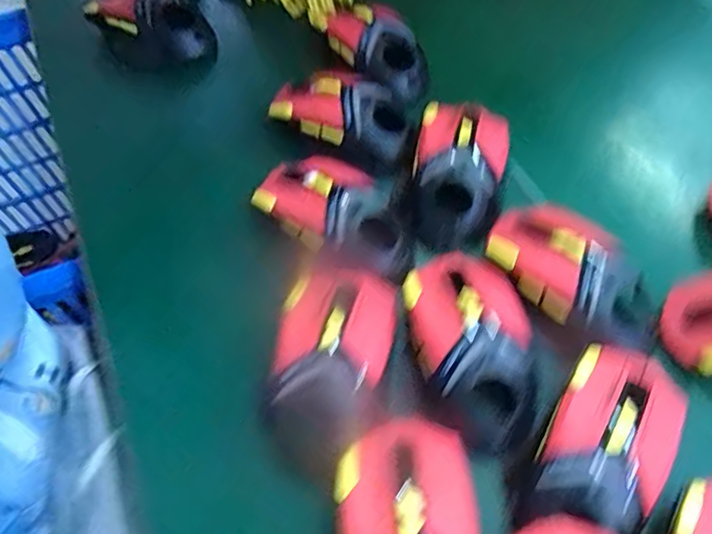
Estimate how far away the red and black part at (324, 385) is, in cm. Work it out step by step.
Endpoints: (353, 267), (307, 475)
Real span ≈ 12.1 cm
Span in pixels = √((353 - 307)² + (475 - 267)²) = 213 px
Focal length ≈ 560 px
Distance from the camera = focal length × real span / span in pixels = 560 × 12.1 / 213 = 31.8 cm
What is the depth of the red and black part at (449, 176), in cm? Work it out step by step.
Endpoints: (473, 103), (436, 253)
Real span ≈ 10.7 cm
Span in pixels = √((473 - 436)² + (253 - 103)²) = 154 px
Distance from the camera = focal length × real span / span in pixels = 560 × 10.7 / 154 = 38.9 cm
